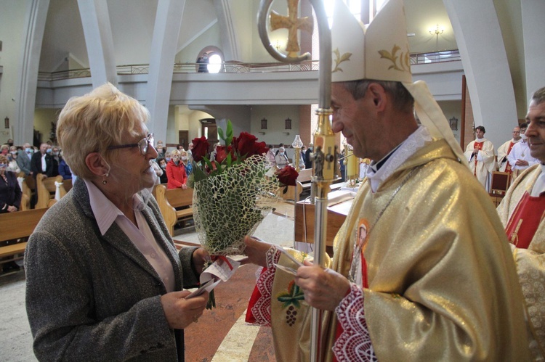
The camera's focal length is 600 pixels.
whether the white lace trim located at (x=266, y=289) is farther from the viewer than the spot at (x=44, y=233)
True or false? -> True.
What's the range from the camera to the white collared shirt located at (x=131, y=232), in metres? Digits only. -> 1.808
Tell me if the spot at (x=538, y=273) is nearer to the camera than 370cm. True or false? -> True.
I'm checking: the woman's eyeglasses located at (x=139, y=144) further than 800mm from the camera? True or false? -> True.
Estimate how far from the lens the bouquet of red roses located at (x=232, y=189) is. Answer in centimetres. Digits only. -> 166.5
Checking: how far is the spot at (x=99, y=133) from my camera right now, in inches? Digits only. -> 68.4
